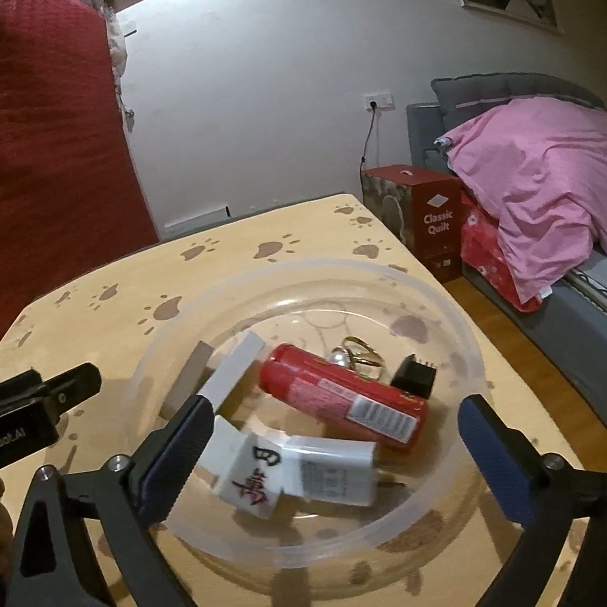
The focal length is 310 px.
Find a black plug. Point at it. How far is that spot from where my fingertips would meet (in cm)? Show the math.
Where the fingertips would meet: at (340, 395), depth ~ 12.9 cm
Black plug: at (414, 377), depth ~ 15.8 cm
Forward = object depth - fingertip depth = 15.8 - 12.9 = 2.9 cm
Right of the fingertips ~ 3.9 cm
Down from the fingertips ~ -0.1 cm
Distance = sqrt(forward**2 + right**2 + down**2) = sqrt(2.9**2 + 3.9**2 + (-0.1)**2) = 4.9 cm
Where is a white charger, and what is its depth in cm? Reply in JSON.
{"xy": [336, 472], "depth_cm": 12.5}
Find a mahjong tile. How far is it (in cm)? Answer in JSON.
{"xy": [249, 472], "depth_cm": 13.2}
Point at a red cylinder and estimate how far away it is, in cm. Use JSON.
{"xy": [341, 395], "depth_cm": 15.0}
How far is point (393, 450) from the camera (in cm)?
13.9
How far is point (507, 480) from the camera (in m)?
0.067
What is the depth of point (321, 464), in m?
0.126
